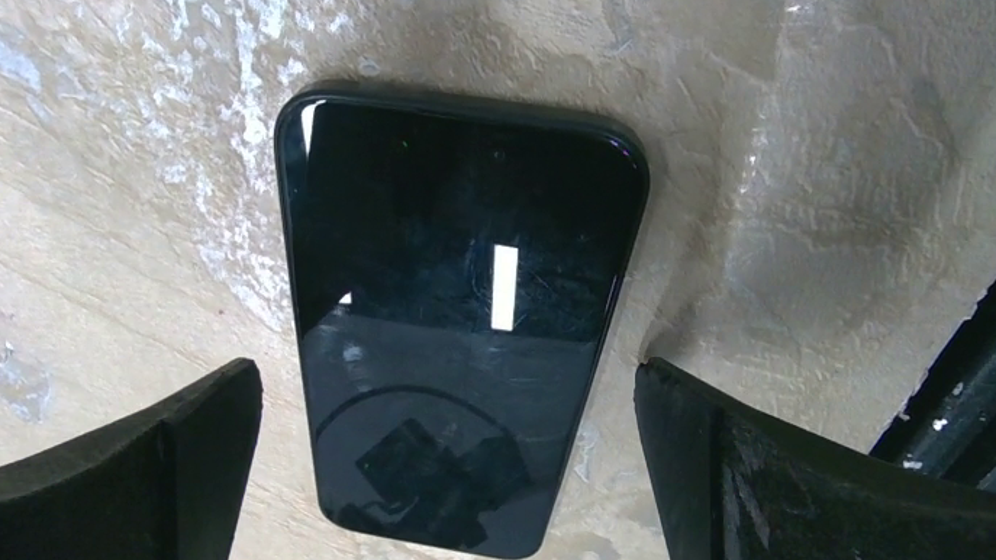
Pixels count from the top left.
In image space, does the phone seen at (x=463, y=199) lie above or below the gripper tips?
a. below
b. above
b.
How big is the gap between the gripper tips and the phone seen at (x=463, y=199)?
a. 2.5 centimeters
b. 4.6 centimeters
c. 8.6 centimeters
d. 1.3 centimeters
b.
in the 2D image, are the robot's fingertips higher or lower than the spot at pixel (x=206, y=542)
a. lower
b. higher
b.
